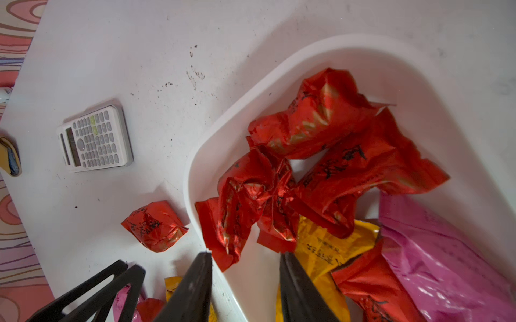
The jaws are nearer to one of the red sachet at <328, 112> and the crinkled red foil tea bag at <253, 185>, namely the crinkled red foil tea bag.
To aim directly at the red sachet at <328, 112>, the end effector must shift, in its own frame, up.
